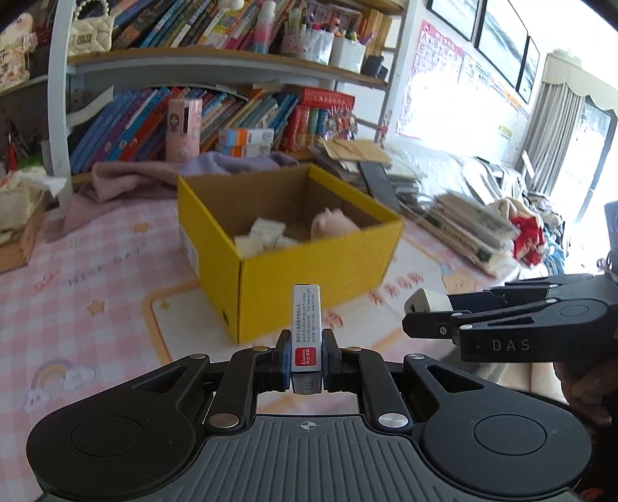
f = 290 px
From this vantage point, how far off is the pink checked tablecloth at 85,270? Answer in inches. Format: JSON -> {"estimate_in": 13.0}
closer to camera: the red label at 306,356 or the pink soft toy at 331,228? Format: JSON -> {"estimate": "red label"}
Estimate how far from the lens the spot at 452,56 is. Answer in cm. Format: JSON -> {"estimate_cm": 118.7}
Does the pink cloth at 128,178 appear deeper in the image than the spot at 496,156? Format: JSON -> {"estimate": false}
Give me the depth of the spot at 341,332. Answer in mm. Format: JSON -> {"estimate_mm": 345}
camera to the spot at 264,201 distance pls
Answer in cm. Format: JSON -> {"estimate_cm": 46.6}
